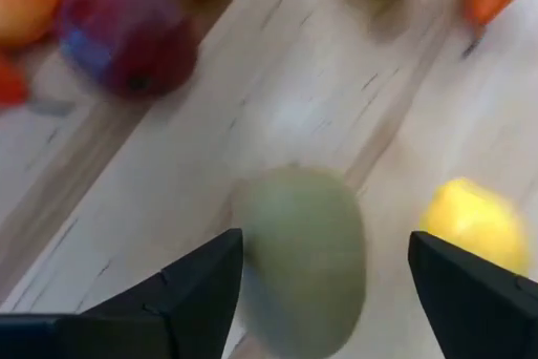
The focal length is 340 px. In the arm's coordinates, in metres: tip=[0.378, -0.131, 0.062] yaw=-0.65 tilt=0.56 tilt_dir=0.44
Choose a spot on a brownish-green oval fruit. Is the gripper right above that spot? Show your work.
Brownish-green oval fruit: at (297, 206)
Spot straight below the gripper: (290, 248)
Error right in the image: about 0.002 m
Error up in the image: about 0.019 m
Image right, in the arm's axes = (cos(yaw), sin(yaw)) = (cos(-0.65), sin(-0.65)) = (0.796, -0.605)
Image up, in the arm's axes = (-sin(yaw), cos(yaw)) = (0.605, 0.796)
Move = error right * image right + error up * image up = 0.002 * (0.796, -0.605) + 0.019 * (0.605, 0.796) = (0.013, 0.014) m
New position = tip + move = (0.378, -0.131) + (0.013, 0.014) = (0.391, -0.117) m
Length of the move = sqrt(0.013^2 + 0.014^2) = 0.019 m
Lined up (within 0.02 m)? 0.019 < 0.02, so yes
